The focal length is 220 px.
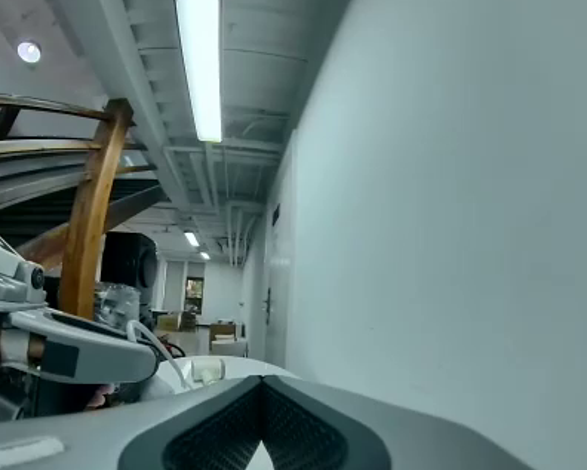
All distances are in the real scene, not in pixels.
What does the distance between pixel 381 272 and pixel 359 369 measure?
252 millimetres

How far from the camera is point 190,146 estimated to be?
5.946ft

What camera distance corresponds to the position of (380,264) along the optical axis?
0.50m

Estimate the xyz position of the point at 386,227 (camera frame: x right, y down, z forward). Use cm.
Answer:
(20.6, -1.9, 49.2)

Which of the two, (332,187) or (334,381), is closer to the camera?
(334,381)

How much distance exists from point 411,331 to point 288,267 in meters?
0.97

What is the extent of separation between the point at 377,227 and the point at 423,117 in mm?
253

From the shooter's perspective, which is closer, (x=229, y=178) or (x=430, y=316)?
(x=430, y=316)

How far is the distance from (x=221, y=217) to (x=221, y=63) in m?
2.35

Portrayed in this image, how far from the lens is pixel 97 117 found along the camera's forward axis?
38.25 inches

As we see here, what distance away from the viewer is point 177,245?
3455mm

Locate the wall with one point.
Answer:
[504,190]

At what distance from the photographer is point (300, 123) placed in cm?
133.8

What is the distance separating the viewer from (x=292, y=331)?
1056 mm

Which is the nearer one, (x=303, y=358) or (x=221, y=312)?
(x=303, y=358)

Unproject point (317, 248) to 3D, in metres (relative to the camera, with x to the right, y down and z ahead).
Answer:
(0.097, 0.051, 0.887)

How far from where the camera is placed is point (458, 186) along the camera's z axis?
317 mm

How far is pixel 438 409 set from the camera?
0.26 meters
